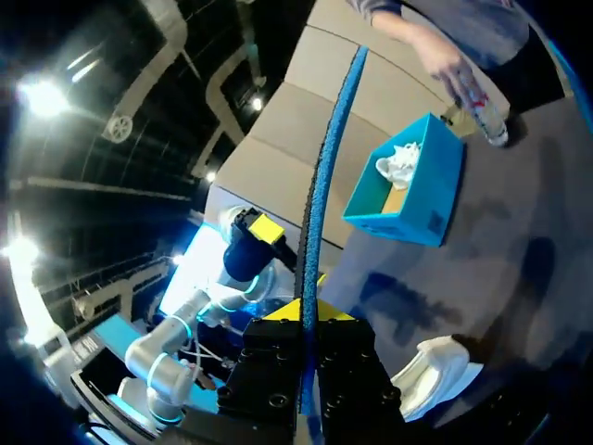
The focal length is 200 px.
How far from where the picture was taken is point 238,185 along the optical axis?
5.739ft

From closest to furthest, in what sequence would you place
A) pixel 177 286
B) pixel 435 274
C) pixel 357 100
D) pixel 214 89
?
pixel 435 274 < pixel 177 286 < pixel 357 100 < pixel 214 89

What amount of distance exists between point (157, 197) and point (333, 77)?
4604 millimetres

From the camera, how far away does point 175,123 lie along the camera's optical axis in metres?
2.990

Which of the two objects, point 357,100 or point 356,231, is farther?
point 357,100

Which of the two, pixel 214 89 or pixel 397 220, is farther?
pixel 214 89

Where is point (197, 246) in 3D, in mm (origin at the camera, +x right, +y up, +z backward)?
(-1110, -180, -1704)

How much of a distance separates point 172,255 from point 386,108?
618.2cm

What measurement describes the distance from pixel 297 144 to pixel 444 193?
1.844 metres

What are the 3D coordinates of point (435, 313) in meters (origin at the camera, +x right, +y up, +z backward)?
(0.242, -0.165, -0.293)

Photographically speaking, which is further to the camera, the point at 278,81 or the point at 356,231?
the point at 278,81

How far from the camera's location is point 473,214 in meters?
0.297

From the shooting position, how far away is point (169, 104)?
248.0cm

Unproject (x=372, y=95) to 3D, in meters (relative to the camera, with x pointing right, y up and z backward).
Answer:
(0.687, 1.436, -1.688)

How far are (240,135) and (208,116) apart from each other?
140.8 centimetres

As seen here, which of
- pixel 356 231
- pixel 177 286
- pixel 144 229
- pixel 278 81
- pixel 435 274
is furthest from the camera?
pixel 278 81

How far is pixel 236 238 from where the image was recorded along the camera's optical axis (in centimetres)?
30.1

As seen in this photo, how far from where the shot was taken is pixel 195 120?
3420 millimetres

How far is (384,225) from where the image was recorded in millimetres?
471

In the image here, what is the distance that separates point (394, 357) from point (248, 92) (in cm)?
581.1

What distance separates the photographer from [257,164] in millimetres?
1848

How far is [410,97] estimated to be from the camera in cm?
153.1

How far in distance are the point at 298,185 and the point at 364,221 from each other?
1452 millimetres
